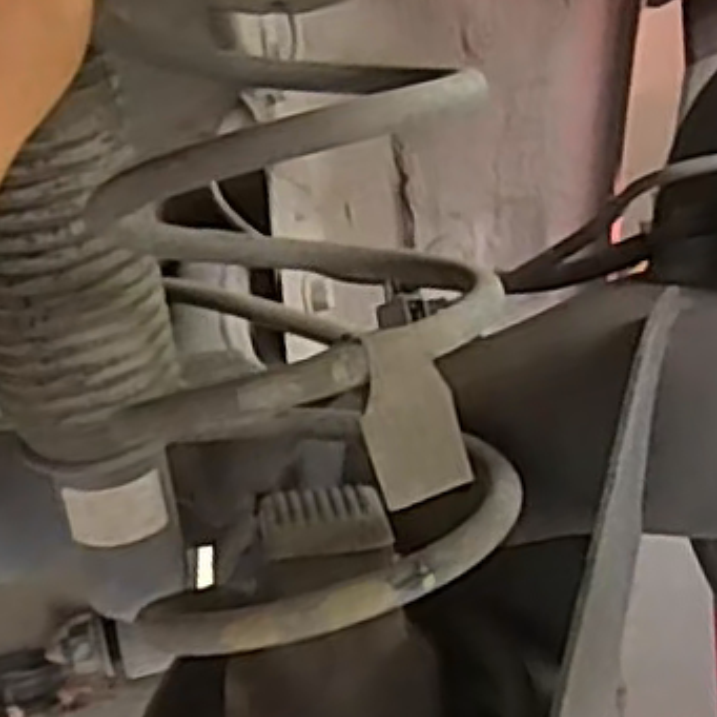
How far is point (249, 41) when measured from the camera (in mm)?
638

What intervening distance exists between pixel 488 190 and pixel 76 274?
41.5cm

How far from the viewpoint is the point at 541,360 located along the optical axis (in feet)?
1.328

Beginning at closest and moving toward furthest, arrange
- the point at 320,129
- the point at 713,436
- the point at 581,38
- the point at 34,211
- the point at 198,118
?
the point at 320,129, the point at 713,436, the point at 34,211, the point at 198,118, the point at 581,38

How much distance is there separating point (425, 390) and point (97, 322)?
0.539 ft

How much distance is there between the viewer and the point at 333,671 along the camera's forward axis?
0.351 m

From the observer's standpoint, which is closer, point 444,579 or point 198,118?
point 444,579

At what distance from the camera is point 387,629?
0.364 m

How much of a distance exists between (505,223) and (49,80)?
0.553 metres

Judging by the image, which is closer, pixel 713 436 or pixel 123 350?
pixel 713 436

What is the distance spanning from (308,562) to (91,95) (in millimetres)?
176

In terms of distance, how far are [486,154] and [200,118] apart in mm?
224

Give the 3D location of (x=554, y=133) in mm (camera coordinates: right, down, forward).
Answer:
(127, -147, 795)

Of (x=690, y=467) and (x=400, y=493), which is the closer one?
(x=400, y=493)

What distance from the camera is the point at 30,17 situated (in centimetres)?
27.1

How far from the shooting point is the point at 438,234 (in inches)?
31.63

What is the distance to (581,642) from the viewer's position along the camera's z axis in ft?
1.166

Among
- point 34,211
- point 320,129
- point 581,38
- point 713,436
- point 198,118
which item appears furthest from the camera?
point 581,38

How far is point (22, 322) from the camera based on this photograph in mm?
445

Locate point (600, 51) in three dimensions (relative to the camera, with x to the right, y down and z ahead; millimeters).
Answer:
(154, -196, 777)

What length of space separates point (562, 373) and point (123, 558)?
20.8 centimetres

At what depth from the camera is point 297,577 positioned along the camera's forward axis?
1.198 feet

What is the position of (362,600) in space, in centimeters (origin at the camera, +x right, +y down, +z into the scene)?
(0.1, 6.4, 33.1)
